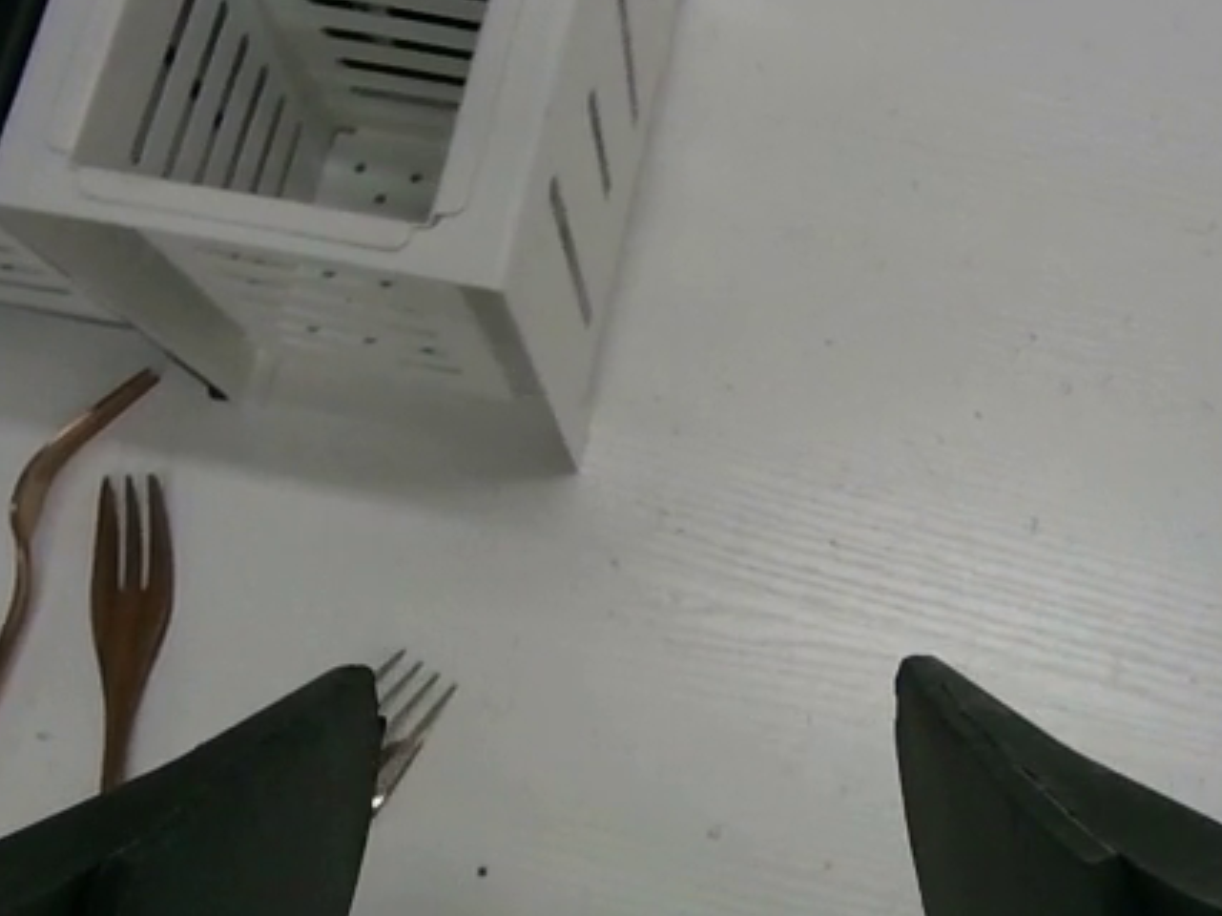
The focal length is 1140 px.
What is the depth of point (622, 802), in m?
0.319
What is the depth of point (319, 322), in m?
0.272
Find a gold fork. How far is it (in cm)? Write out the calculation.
Location: (133, 568)
Endpoints: (133, 479), (133, 731)
Size in the image = 731 − 479 = 252 px
Real size ≈ 7.4 cm
Distance from the camera = focal length × real size ÷ size in the image = 1140 × 7.4 ÷ 252 = 33.5 cm
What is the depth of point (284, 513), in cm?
33.7
